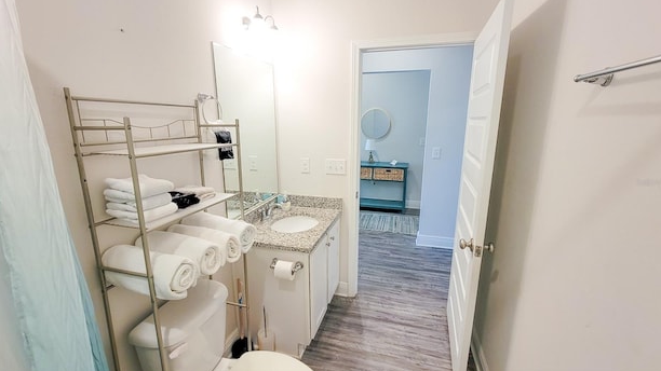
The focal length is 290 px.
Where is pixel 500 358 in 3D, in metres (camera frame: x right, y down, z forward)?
(0.87, 0.89, 1.50)

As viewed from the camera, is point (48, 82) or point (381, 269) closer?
point (48, 82)

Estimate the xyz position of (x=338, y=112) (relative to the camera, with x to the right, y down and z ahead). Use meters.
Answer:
(0.06, -0.56, 2.21)

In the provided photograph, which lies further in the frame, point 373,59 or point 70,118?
point 373,59

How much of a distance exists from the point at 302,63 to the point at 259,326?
1922 millimetres

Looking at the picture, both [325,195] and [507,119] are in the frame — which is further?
[325,195]

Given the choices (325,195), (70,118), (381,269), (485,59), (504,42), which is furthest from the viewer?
(381,269)

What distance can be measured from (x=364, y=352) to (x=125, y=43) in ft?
7.07

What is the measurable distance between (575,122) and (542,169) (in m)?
0.25

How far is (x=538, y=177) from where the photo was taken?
118 cm

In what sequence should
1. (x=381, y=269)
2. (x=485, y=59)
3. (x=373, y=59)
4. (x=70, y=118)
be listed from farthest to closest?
(x=373, y=59), (x=381, y=269), (x=485, y=59), (x=70, y=118)

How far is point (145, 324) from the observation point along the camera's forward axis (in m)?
1.13

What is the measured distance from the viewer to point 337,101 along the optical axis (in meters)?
2.19

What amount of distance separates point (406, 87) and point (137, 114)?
14.0 feet

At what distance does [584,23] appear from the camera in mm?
917

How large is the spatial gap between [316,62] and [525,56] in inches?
52.5

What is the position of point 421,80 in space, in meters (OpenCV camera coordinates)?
(1.45, -1.68, 4.58)

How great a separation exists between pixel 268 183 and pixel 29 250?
1.67 metres

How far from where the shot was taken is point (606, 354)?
771 millimetres

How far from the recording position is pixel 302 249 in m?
1.71

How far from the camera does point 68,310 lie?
722 millimetres

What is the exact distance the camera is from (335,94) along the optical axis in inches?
85.7

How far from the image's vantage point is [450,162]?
10.7 feet
